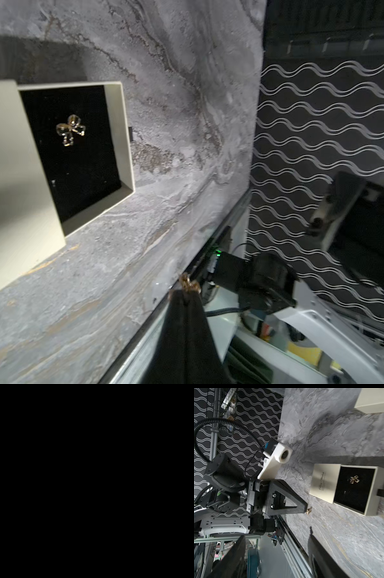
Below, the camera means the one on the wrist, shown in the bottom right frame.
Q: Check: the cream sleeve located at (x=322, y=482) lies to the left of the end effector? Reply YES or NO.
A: NO
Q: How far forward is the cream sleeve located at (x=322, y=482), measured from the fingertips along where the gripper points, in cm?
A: 16.1 cm
